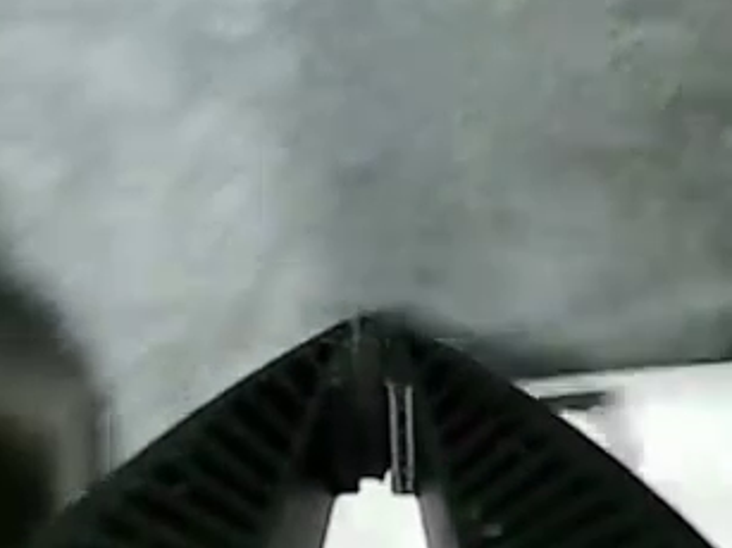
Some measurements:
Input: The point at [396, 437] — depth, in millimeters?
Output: 123 mm.
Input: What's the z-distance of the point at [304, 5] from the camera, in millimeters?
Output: 115 mm from the camera.
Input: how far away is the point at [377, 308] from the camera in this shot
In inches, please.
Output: 5 in or so.
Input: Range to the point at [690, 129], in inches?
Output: It's about 5 in away.
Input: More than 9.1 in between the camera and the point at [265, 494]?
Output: No.
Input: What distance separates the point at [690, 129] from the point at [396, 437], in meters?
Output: Around 0.05 m, point to point.
